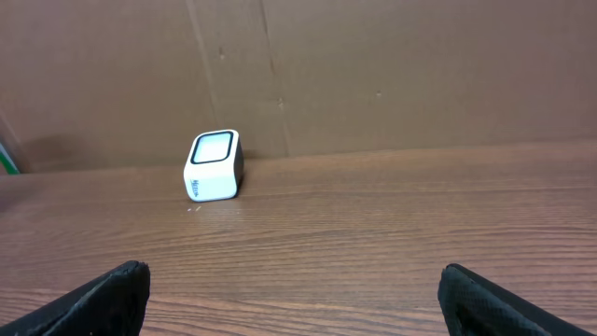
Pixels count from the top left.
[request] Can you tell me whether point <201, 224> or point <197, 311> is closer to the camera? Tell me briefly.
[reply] Point <197, 311> sits closer.
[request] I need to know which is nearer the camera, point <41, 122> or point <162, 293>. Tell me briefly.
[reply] Point <162, 293> is closer.
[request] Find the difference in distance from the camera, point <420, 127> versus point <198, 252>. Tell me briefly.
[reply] by 17.0 cm
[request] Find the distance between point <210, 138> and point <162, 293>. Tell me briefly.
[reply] Roughly 29.9 cm.
